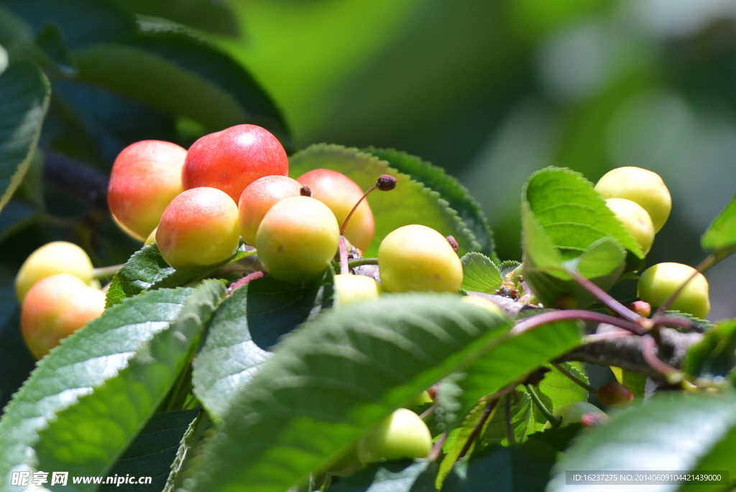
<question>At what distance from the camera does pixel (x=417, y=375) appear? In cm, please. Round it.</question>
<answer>About 11 centimetres</answer>
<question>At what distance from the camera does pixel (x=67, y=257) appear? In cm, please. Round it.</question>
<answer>About 18 centimetres</answer>
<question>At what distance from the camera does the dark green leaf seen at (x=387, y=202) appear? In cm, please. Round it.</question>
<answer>About 17 centimetres</answer>
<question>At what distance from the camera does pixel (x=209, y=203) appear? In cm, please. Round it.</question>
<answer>About 14 centimetres</answer>
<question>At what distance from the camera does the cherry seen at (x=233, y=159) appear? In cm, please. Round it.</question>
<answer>About 15 centimetres</answer>
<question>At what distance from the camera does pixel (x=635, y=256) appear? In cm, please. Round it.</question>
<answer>About 14 centimetres</answer>
